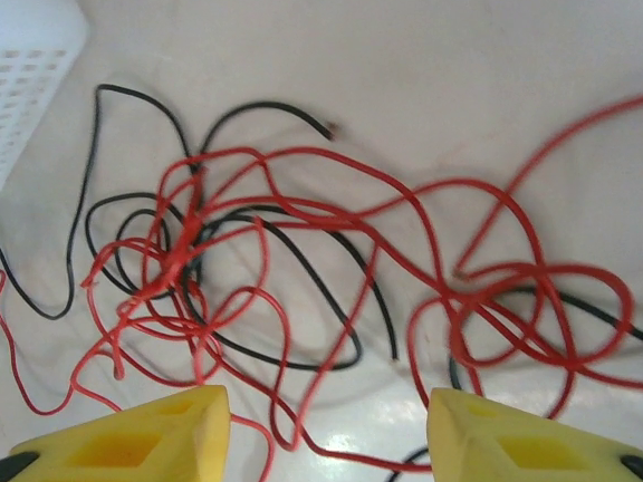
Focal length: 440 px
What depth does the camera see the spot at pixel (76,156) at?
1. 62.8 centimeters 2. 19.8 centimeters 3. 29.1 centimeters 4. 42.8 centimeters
3
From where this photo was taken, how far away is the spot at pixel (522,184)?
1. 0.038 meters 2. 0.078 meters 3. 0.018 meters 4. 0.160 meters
4
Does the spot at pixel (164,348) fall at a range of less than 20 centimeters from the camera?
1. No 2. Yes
1
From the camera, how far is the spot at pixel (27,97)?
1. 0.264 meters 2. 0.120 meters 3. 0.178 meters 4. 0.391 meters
1
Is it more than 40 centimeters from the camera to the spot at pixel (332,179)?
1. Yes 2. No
2
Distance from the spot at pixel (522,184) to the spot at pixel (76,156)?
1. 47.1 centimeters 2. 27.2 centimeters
2
